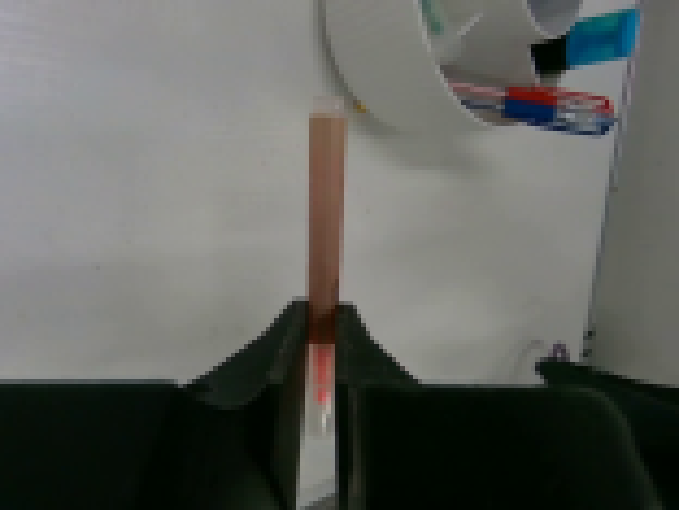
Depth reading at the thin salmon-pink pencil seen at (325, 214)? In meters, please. ~0.128 m
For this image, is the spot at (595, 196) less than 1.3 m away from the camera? yes
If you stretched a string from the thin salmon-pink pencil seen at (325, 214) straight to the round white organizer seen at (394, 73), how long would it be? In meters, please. ~0.132 m
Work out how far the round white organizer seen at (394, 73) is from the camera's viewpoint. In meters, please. ~0.222 m
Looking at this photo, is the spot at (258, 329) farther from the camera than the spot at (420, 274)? no
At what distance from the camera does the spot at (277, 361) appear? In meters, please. ~0.090 m
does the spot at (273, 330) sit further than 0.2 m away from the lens no
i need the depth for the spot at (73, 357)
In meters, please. ~0.216 m
